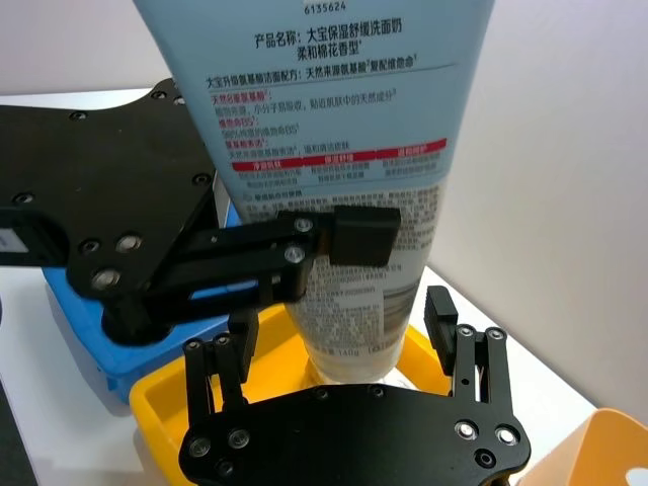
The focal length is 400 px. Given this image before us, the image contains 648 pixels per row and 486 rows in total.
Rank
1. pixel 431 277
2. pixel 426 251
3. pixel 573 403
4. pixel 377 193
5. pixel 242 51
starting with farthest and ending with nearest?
pixel 431 277, pixel 573 403, pixel 426 251, pixel 377 193, pixel 242 51

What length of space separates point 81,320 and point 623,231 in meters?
0.502

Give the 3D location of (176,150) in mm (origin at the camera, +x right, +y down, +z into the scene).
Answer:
(-42, -26, 112)

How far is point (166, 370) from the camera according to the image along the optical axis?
0.303 metres

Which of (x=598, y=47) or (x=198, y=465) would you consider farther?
(x=598, y=47)

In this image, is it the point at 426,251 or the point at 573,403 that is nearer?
the point at 426,251

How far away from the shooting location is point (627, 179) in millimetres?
372

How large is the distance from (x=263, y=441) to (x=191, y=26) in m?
0.101

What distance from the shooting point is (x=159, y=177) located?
10.4 centimetres

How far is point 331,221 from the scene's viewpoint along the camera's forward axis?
0.354 feet

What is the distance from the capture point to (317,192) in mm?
103

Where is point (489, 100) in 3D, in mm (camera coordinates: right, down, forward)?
(183, -159, 441)

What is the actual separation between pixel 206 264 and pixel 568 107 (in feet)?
1.380

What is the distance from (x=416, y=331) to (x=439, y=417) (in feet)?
0.951

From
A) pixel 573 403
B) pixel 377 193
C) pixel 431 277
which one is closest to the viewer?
pixel 377 193

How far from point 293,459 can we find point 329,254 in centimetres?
6.1

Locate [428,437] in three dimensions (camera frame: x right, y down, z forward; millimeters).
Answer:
(26, 50, 101)

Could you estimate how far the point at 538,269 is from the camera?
0.465 metres

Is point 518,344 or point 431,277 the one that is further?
point 431,277

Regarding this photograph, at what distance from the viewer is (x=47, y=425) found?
31.7cm

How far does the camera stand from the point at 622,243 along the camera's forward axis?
15.44 inches

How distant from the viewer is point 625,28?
0.338 m

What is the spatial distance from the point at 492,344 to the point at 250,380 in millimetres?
286
